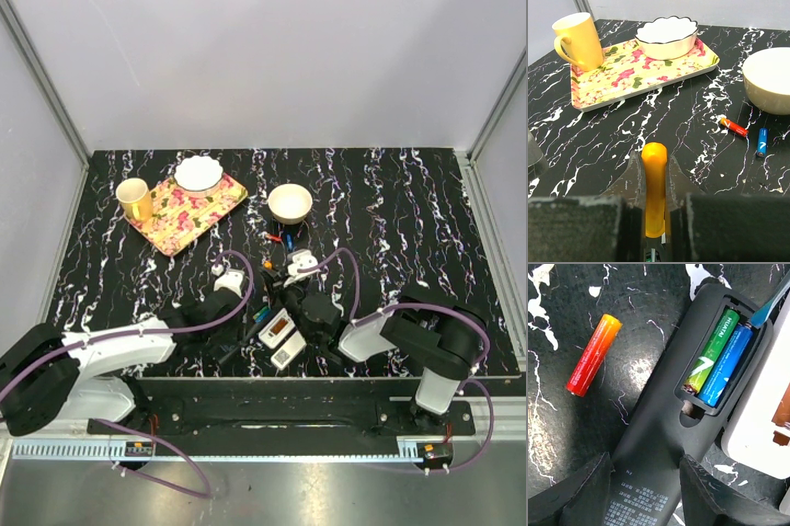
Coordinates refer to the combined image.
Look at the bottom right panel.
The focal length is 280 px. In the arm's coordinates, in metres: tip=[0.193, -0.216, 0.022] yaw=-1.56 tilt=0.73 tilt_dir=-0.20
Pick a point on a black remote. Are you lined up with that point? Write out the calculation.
Black remote: at (654, 465)
Going straight down, the gripper lands at: (643, 461)
Gap right in the image ≈ 0.006 m
Gap up in the image ≈ -0.003 m
Image right, in the arm's axes = (cos(yaw), sin(yaw)) = (cos(-1.56), sin(-1.56)) = (0.011, -1.000)
Image up, in the arm's axes = (-sin(yaw), cos(yaw)) = (1.000, 0.011)
Move = gap right · image right + gap up · image up = 0.006 · (0.011, -1.000) + (-0.003) · (1.000, 0.011) = (-0.003, -0.006) m
Target = tip + move = (0.193, -0.216) + (-0.003, -0.006) = (0.190, -0.222) m
Distance to move = √((-0.003)² + (-0.006)²) = 0.007 m
Lined up (within 0.02 m)? 0.007 < 0.02, so yes
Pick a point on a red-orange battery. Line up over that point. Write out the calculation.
Red-orange battery: at (594, 354)
Going straight down, the gripper lands at: (643, 461)
Gap right in the image ≈ -0.024 m
Gap up in the image ≈ 0.054 m
Image right, in the arm's axes = (cos(yaw), sin(yaw)) = (cos(-1.56), sin(-1.56)) = (0.011, -1.000)
Image up, in the arm's axes = (-sin(yaw), cos(yaw)) = (1.000, 0.011)
Move = gap right · image right + gap up · image up = -0.024 · (0.011, -1.000) + 0.054 · (1.000, 0.011) = (0.054, 0.025) m
Target = tip + move = (0.193, -0.216) + (0.054, 0.025) = (0.247, -0.191) m
Distance to move = √(0.054² + 0.025²) = 0.060 m
Lined up to begin with (within 0.02 m)? 0.060 ≥ 0.02, so no
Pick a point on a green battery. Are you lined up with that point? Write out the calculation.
Green battery: at (711, 353)
Going straight down, the gripper lands at: (643, 461)
Gap right in the image ≈ 0.033 m
Gap up in the image ≈ 0.056 m
Image right, in the arm's axes = (cos(yaw), sin(yaw)) = (cos(-1.56), sin(-1.56)) = (0.011, -1.000)
Image up, in the arm's axes = (-sin(yaw), cos(yaw)) = (1.000, 0.011)
Move = gap right · image right + gap up · image up = 0.033 · (0.011, -1.000) + 0.056 · (1.000, 0.011) = (0.056, -0.032) m
Target = tip + move = (0.193, -0.216) + (0.056, -0.032) = (0.249, -0.248) m
Distance to move = √(0.056² + (-0.032)²) = 0.064 m
Lined up (within 0.02 m)? 0.064 ≥ 0.02, so no
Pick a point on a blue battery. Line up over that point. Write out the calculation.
Blue battery: at (725, 367)
Going straight down, the gripper lands at: (643, 461)
Gap right in the image ≈ 0.041 m
Gap up in the image ≈ 0.049 m
Image right, in the arm's axes = (cos(yaw), sin(yaw)) = (cos(-1.56), sin(-1.56)) = (0.011, -1.000)
Image up, in the arm's axes = (-sin(yaw), cos(yaw)) = (1.000, 0.011)
Move = gap right · image right + gap up · image up = 0.041 · (0.011, -1.000) + 0.049 · (1.000, 0.011) = (0.049, -0.040) m
Target = tip + move = (0.193, -0.216) + (0.049, -0.040) = (0.242, -0.256) m
Distance to move = √(0.049² + (-0.040)²) = 0.063 m
Lined up to begin with (within 0.02 m)? 0.063 ≥ 0.02, so no
